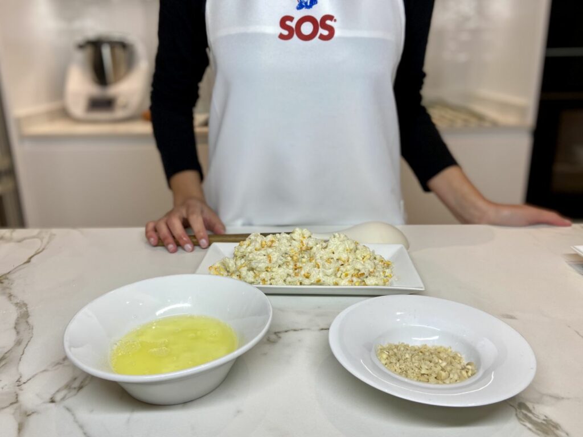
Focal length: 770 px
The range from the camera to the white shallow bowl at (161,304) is 0.785 meters.
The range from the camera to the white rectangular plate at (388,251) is 0.911 meters.
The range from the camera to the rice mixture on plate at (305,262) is 0.838 meters.
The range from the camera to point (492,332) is 0.741 meters.
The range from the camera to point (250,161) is 1.143 meters.
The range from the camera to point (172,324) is 0.763 meters.
